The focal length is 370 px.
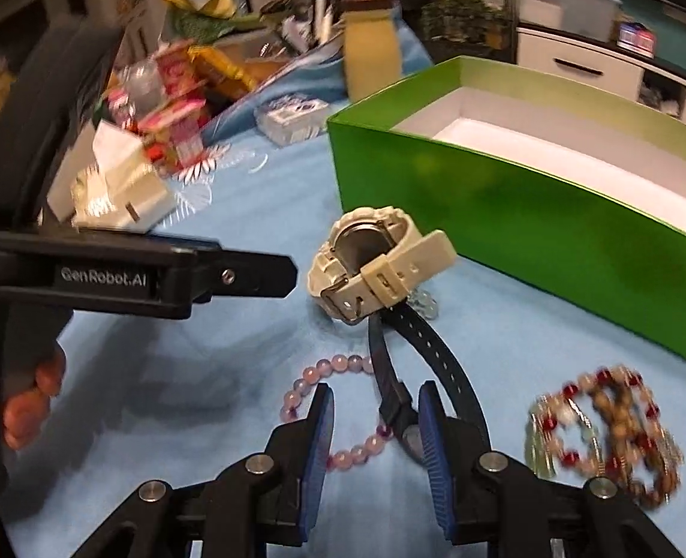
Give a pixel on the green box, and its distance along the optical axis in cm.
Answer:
[565,209], 14.6 cm

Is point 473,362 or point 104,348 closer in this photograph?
point 473,362

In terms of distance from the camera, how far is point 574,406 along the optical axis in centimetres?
13.4

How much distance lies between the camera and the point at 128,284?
0.305 ft

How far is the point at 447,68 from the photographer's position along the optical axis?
29.1 centimetres

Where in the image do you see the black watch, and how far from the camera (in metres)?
(415, 353), 0.175 metres

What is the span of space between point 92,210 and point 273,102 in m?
0.23

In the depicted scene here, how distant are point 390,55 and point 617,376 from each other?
15.61 inches

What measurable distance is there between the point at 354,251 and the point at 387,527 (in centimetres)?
13.5

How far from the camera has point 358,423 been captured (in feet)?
0.51

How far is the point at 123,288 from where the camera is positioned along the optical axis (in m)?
0.09

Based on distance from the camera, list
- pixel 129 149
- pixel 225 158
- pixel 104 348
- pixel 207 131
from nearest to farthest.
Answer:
pixel 104 348
pixel 129 149
pixel 225 158
pixel 207 131

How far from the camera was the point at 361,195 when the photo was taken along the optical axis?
236 millimetres

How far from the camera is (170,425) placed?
0.16m

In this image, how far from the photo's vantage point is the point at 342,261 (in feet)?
0.65

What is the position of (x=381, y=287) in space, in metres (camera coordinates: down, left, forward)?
(0.004, -0.017, 0.164)

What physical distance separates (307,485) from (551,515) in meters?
0.06

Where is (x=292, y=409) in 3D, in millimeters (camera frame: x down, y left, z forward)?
(60, 24, 163)

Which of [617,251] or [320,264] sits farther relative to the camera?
[320,264]
